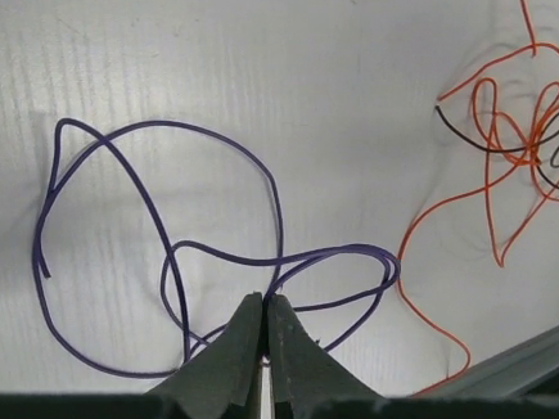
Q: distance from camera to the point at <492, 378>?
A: 37cm
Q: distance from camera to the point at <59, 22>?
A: 16cm
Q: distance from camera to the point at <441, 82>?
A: 27cm
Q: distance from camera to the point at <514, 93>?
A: 31cm
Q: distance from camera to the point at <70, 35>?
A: 17cm
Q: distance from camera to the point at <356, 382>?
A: 8cm
